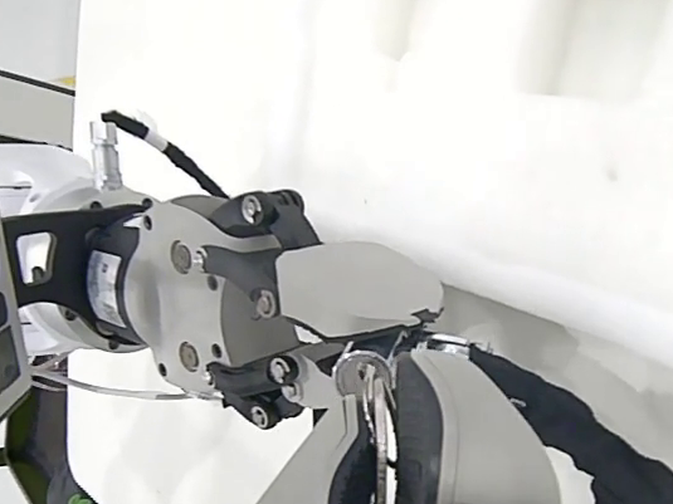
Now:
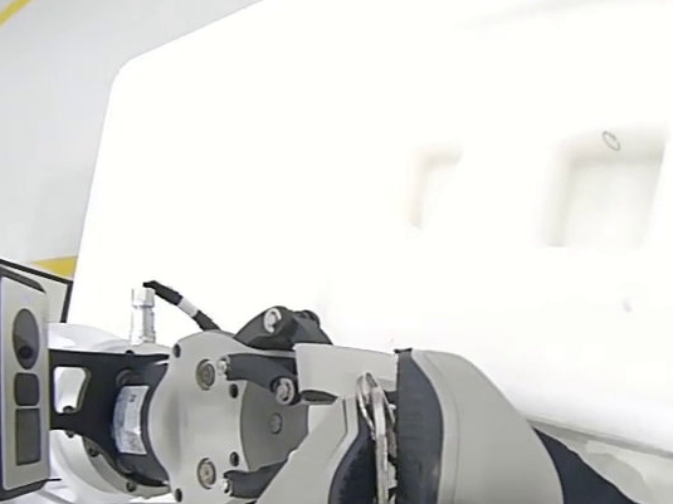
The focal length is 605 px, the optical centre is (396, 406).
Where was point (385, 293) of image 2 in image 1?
[360, 144]
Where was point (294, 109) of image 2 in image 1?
out of view
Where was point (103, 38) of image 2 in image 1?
out of view
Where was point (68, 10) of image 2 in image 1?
out of view
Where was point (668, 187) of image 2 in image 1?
out of view
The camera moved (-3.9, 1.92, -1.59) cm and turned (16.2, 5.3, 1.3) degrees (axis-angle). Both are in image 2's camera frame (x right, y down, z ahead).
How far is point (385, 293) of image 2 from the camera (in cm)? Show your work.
In image 1: (360, 144)
Lens distortion: small
Without the rotation = (360, 144) rotated by (-16.2, -5.3, -1.3) degrees = (304, 329)
Shift in x = 304 - 385 = -81 px
Pixels from centre = 304 - 396 = -92 px
Depth = (focal length · move right - pixels from centre · move ahead) / shift = (605 · (-3.9) - (-92) · (-1.59)) / (-81) = (-2359.5 - 146.28) / (-81) = -2505.78 / (-81) = 30.9 cm
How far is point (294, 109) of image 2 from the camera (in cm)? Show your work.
In image 1: out of view, so can't triangulate
Estimated depth ≈ 41.9 cm
